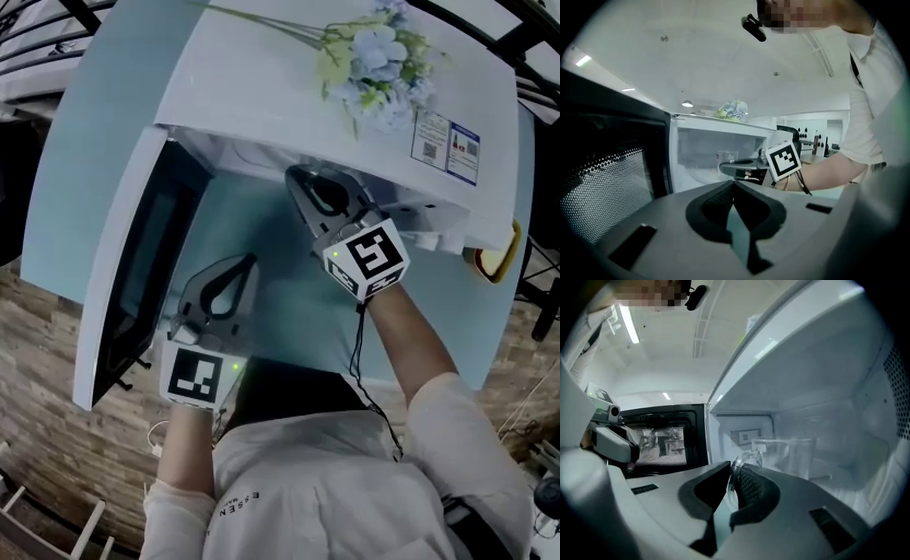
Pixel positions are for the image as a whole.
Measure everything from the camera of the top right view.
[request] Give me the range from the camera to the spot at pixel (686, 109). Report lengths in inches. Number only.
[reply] 219.7
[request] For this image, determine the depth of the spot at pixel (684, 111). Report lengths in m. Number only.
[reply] 5.608
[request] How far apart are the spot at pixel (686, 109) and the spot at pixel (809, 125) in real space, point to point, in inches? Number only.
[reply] 321.0
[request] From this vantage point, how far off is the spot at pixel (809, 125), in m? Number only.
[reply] 3.599
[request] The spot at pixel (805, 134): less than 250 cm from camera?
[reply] No.
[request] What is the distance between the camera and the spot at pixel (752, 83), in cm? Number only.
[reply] 334.6
